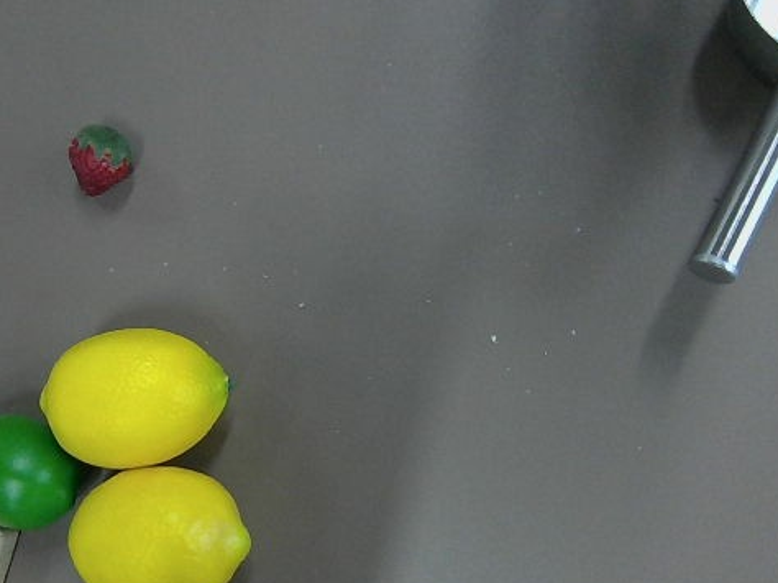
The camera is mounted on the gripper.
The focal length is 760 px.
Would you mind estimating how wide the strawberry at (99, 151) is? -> 3.0 cm.
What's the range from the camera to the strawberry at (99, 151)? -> 38.6 cm.
